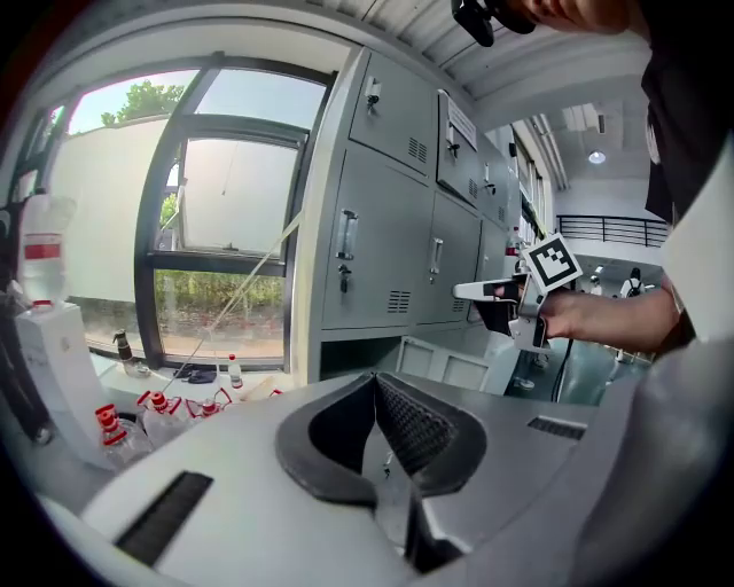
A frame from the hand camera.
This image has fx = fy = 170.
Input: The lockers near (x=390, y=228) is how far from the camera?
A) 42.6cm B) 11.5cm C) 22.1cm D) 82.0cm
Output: A) 42.6cm
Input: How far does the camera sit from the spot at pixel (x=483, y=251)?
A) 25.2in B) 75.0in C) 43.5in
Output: A) 25.2in
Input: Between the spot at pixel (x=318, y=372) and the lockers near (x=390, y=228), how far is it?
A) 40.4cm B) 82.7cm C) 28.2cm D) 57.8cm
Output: A) 40.4cm
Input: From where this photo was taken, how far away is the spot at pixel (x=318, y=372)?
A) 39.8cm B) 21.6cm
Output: A) 39.8cm
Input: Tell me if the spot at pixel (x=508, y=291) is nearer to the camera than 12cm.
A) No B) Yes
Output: A) No
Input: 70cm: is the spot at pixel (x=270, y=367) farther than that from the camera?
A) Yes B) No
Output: A) Yes
